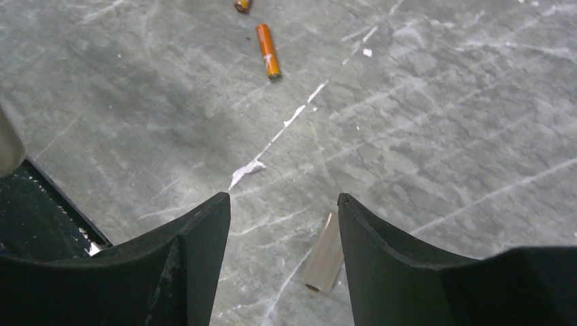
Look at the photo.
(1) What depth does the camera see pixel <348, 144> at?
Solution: Somewhere near 9.0 inches.
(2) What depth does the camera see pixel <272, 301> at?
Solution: Somewhere near 8.9 inches.
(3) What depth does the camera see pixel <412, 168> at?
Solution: Somewhere near 8.8 inches.
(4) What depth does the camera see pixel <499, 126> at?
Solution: Somewhere near 8.7 inches.
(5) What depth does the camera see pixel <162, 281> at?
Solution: Somewhere near 2.9 inches.
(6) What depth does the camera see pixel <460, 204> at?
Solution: Somewhere near 8.6 inches.
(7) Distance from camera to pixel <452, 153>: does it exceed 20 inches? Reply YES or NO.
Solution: NO.
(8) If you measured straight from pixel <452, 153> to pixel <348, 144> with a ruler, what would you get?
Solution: 3.1 inches or so.
